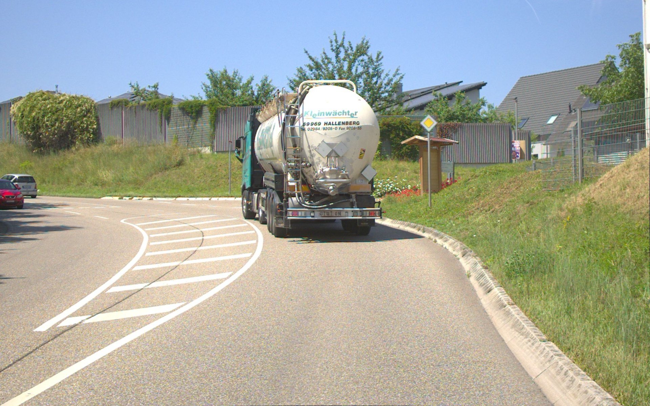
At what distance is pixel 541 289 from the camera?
1357cm

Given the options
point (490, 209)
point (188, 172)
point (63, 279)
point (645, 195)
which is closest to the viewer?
point (645, 195)

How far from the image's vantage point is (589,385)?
8212 mm

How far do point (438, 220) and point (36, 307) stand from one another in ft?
66.0

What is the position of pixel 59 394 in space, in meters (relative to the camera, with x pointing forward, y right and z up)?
(8.58, -1.95, -1.44)

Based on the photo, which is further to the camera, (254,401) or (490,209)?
(490,209)

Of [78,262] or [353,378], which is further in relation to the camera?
[78,262]

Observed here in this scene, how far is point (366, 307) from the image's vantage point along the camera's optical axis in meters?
14.6

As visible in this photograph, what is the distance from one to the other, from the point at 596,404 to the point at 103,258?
56.6 feet

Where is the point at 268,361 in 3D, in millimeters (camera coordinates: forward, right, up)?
(10225, -479, -1423)

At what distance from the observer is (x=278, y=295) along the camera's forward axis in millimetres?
16085

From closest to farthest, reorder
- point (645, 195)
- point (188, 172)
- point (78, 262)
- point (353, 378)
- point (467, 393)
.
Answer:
point (467, 393)
point (353, 378)
point (645, 195)
point (78, 262)
point (188, 172)

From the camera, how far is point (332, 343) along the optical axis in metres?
11.3

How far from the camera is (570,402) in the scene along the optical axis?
320 inches

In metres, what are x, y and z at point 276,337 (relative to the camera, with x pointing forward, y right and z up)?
(11.86, -0.48, -1.41)

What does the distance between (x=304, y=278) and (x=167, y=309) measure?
195 inches

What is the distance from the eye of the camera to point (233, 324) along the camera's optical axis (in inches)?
504

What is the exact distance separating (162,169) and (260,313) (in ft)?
207

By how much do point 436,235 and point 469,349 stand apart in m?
18.4

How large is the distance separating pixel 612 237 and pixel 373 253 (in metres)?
10.2

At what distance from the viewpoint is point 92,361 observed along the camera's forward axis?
33.0ft

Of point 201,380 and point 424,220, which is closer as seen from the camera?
point 201,380

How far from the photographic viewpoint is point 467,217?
31261mm
